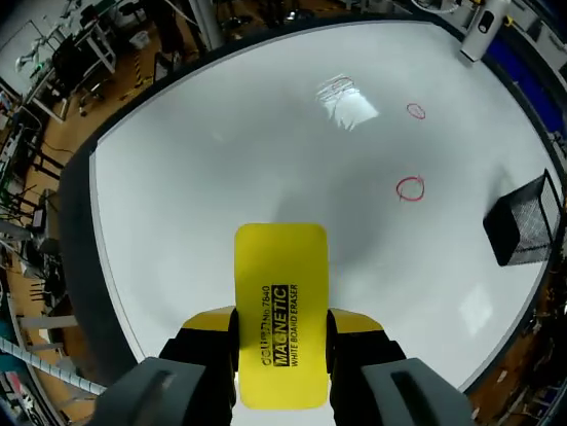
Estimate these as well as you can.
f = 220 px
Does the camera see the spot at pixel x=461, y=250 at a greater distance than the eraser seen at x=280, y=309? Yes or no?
Yes
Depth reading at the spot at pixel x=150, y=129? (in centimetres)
24.5 centimetres
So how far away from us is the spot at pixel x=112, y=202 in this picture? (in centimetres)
22.1 centimetres
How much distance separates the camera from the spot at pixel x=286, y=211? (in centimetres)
20.1 centimetres
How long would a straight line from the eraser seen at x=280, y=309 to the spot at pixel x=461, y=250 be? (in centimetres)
21.4 centimetres
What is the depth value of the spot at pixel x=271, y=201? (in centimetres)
20.4 centimetres
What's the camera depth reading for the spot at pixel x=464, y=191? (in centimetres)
19.2 centimetres
